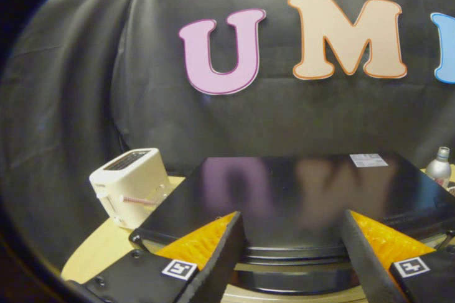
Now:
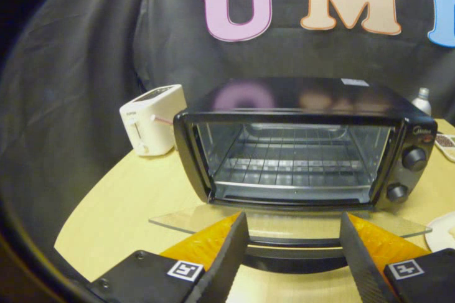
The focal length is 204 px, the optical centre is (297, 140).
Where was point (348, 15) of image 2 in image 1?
[348, 58]
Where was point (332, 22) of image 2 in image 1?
[329, 68]
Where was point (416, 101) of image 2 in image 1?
[434, 164]
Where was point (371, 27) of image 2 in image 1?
[374, 71]
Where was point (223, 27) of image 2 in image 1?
[205, 76]
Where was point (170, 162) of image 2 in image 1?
hidden
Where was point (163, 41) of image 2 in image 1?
[142, 89]
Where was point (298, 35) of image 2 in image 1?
[291, 86]
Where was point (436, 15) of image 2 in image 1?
[441, 48]
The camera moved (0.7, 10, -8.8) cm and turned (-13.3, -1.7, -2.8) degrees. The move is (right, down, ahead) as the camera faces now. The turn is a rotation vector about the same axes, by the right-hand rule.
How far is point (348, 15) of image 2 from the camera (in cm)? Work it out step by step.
In image 1: (348, 58)
Lens distortion: too large to triangulate
Depth ≈ 54.4 cm
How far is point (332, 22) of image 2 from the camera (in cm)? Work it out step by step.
In image 1: (329, 68)
Lens distortion: too large to triangulate
Depth ≈ 56.7 cm
